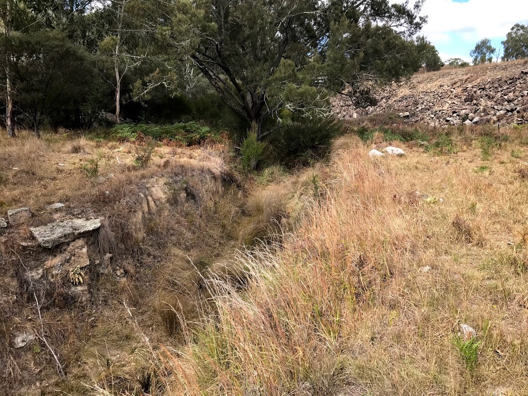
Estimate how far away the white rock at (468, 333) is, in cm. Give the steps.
Edge pixels: (465, 323), (465, 341)
Real size ≈ 12.4 cm
Size in pixels = 341 - 323 = 18 px
Focal length ≈ 300 px
Depth = focal length × real size / size in pixels = 300 × 12.4 / 18 = 206.7 cm
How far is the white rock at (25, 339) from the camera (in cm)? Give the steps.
Edge pixels: (13, 342), (35, 334)
Real size ≈ 24.9 cm
Size in pixels = √((35 - 13)² + (342 - 334)²) = 23 px
Depth = focal length × real size / size in pixels = 300 × 24.9 / 23 = 324.8 cm
